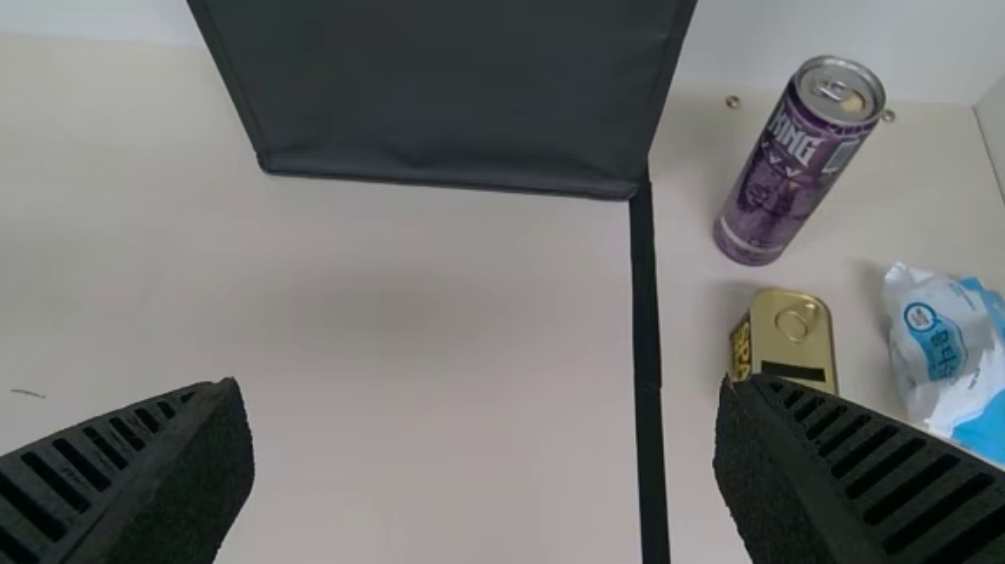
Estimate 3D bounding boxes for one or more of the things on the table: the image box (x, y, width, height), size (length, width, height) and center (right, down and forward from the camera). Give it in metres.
1. purple soda can: [714, 56, 173, 210]; [0.054, 0.053, 0.152]; [0.192, -0.070, 0.466] m

